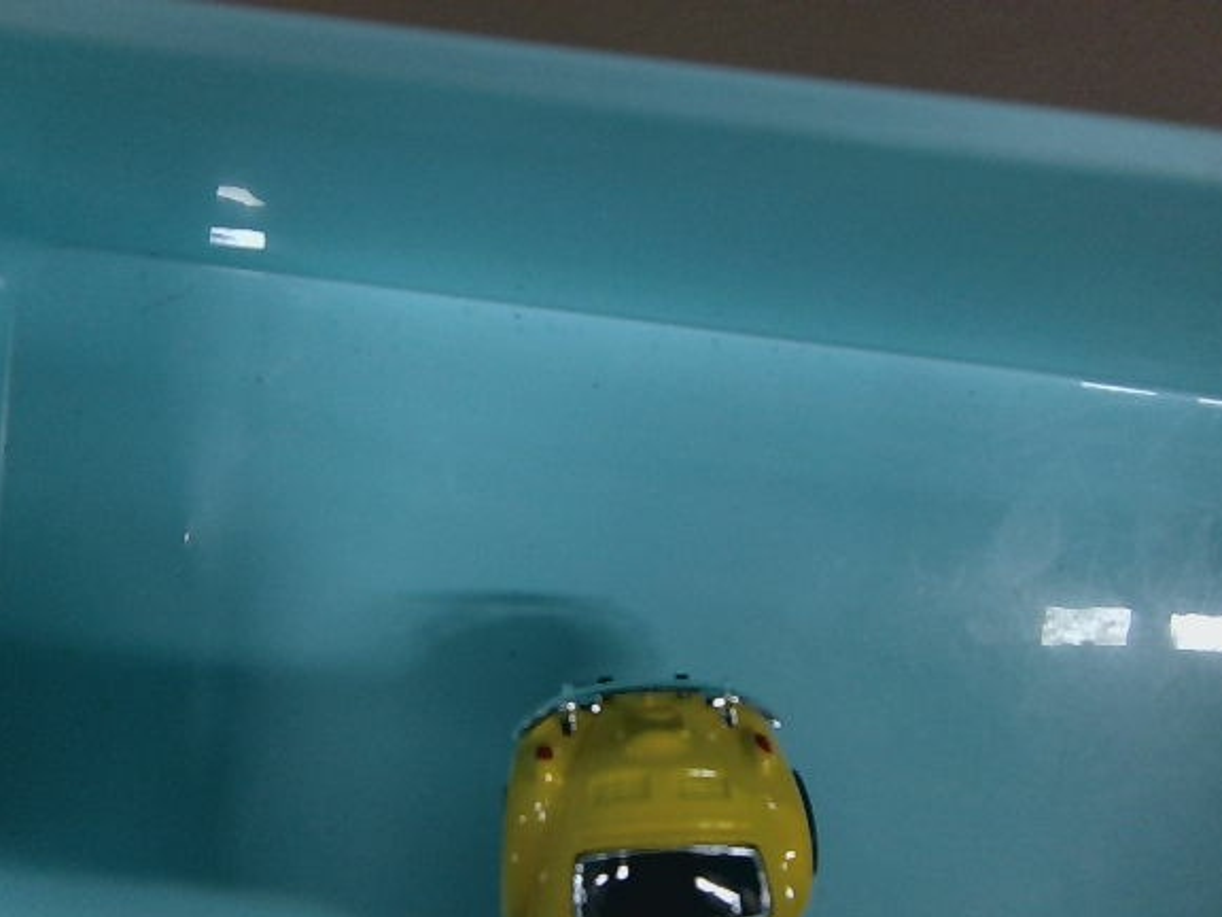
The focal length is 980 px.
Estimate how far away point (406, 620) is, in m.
0.185
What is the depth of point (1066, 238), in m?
0.100
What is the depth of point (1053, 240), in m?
0.101
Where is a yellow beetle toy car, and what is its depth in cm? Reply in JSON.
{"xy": [656, 807], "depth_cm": 12.0}
